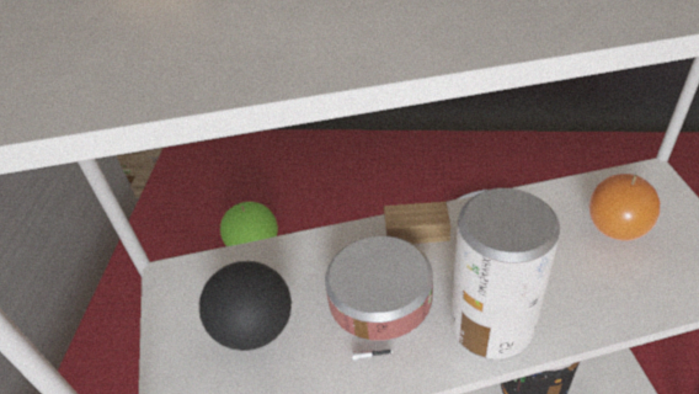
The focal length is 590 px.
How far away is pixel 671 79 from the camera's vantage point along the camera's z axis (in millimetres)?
1023

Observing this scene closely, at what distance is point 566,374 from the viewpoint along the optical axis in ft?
1.96

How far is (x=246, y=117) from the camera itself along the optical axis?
23.1cm

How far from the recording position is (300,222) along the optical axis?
943mm

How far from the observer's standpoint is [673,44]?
0.25 meters

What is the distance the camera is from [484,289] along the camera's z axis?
0.38 m

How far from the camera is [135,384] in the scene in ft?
2.50

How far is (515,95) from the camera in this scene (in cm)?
108.3

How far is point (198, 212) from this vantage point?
3.210ft
